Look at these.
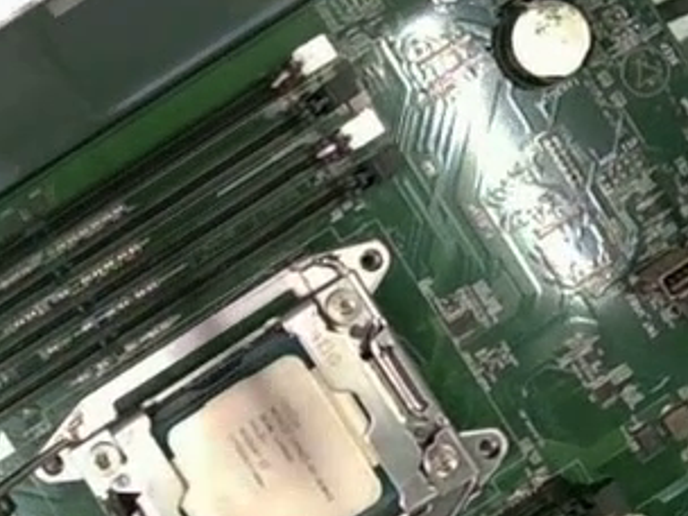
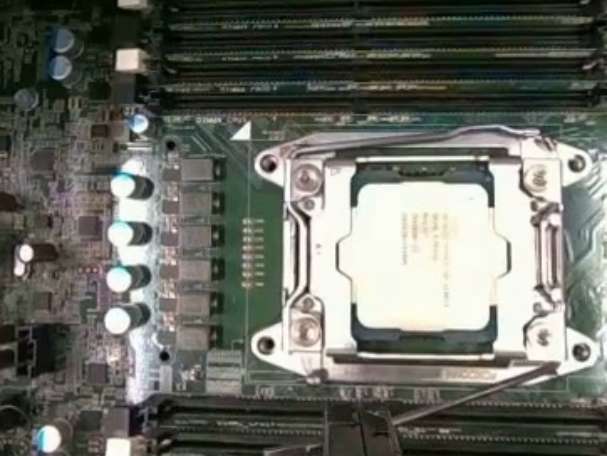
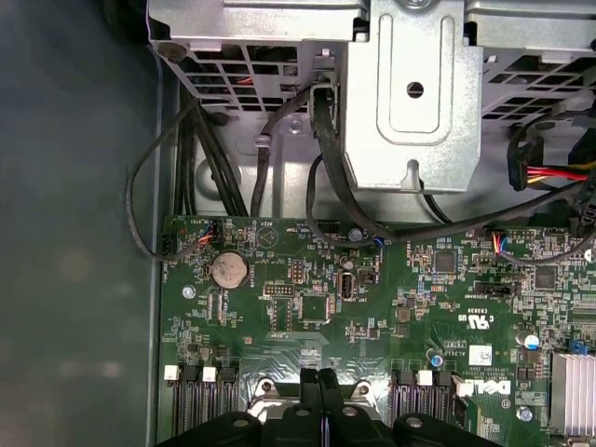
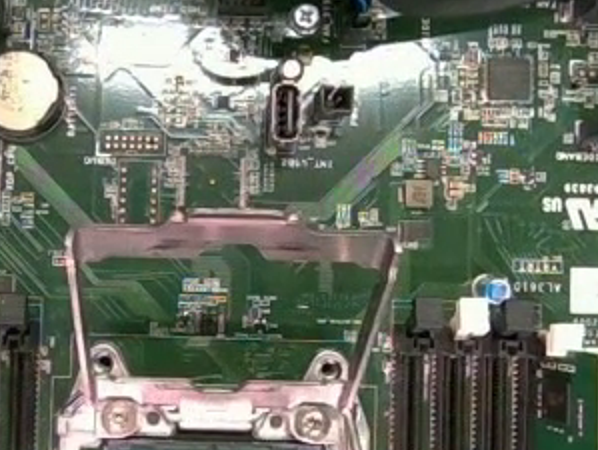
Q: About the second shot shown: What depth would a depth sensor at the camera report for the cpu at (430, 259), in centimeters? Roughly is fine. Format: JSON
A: {"answer_cm": 19}
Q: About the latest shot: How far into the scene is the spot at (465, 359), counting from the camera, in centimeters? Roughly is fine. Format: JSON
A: {"answer_cm": 20}
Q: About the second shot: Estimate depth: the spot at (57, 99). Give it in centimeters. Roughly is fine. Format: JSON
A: {"answer_cm": 22}
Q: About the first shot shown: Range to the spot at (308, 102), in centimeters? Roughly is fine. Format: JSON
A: {"answer_cm": 21}
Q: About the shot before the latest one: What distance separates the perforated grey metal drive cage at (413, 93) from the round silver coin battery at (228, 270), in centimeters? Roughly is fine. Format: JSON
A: {"answer_cm": 13}
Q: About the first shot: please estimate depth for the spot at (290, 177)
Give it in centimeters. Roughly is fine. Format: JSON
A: {"answer_cm": 22}
